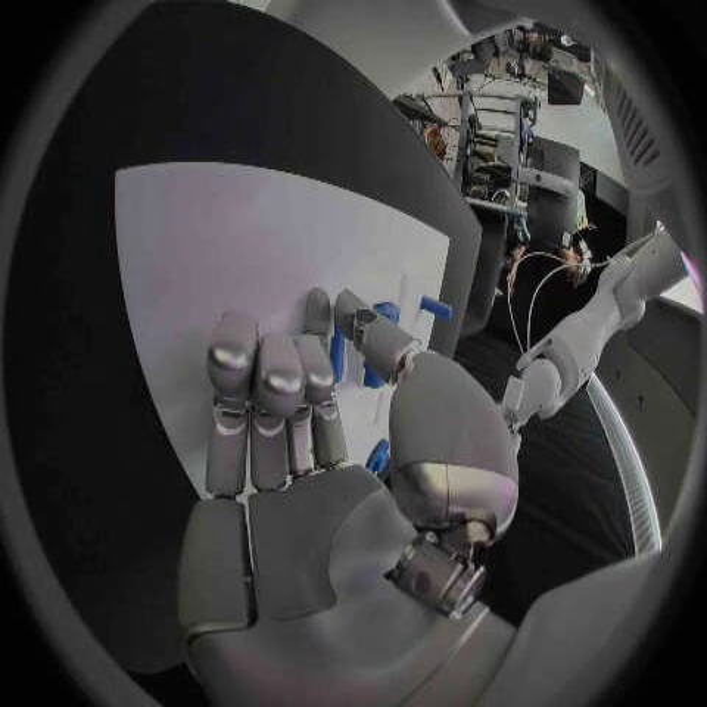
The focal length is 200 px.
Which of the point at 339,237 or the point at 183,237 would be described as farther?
the point at 339,237

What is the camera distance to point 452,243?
1.081ft

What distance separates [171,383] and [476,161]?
5.192 ft

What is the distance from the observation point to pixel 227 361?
0.06 metres

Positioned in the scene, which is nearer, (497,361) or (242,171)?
(242,171)

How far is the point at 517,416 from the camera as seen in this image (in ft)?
0.88

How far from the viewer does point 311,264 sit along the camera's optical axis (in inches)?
4.98

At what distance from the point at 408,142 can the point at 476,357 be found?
221.9cm

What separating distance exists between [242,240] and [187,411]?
0.275 ft

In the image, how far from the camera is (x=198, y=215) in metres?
0.07

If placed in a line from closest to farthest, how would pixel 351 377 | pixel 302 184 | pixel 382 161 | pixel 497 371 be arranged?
pixel 302 184
pixel 382 161
pixel 351 377
pixel 497 371

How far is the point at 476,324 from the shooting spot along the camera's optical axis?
1.24 m

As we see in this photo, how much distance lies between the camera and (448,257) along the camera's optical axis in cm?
32.9

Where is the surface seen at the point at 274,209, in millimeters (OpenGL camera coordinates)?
(-41, 64, -96)

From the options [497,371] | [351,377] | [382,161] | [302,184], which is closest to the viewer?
[302,184]

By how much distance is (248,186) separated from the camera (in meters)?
0.08

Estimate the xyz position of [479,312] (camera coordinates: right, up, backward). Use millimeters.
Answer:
(941, 225, -1224)

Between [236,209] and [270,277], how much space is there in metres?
0.04

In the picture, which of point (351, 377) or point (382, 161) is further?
point (351, 377)

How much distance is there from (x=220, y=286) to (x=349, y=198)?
4.05 inches

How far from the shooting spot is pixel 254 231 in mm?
92

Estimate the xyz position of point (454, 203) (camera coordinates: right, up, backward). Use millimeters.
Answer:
(188, 210, -283)

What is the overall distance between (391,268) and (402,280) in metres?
0.03
